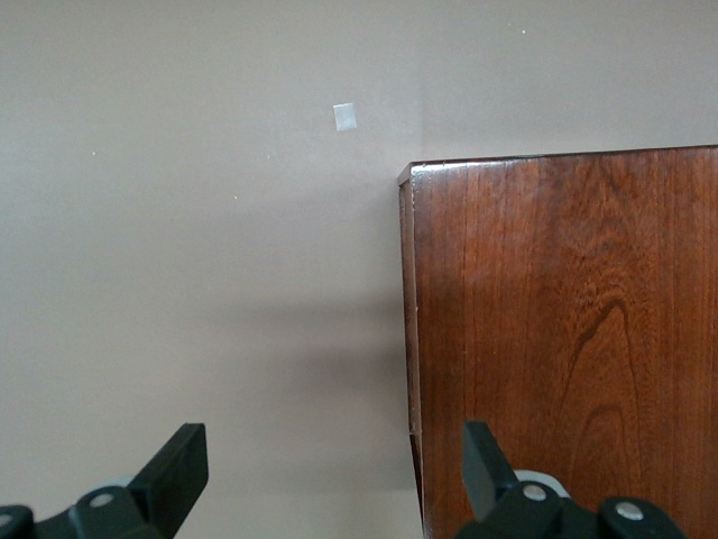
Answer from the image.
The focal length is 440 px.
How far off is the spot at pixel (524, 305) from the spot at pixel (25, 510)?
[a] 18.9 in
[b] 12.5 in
b
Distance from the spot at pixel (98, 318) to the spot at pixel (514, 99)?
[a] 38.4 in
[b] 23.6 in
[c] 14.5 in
b
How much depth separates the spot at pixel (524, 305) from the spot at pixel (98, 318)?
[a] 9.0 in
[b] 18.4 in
a
